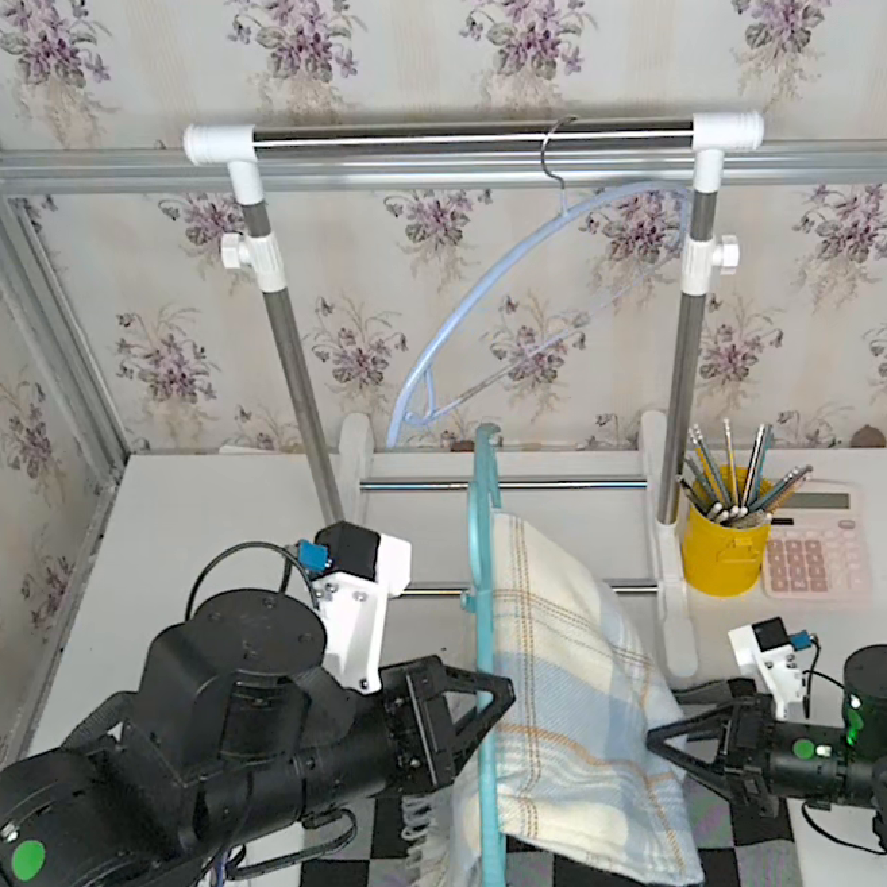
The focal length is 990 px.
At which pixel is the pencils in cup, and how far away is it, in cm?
(727, 492), 106.5 cm
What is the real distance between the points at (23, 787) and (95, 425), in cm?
89.8
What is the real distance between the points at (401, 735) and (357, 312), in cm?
74.4
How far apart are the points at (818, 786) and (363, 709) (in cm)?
37.4
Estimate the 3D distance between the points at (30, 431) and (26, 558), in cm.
14.0
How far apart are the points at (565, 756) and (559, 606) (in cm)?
11.2
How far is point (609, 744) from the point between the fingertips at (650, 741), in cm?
6.3
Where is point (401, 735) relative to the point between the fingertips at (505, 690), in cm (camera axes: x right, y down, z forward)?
-4.8, 0.9, -9.0
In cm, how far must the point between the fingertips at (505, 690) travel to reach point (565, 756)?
10.9
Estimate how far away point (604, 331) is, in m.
1.15
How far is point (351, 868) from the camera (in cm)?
87.8
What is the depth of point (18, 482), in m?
1.08
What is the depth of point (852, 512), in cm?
114.0
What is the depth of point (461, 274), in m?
1.09
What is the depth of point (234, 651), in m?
0.40
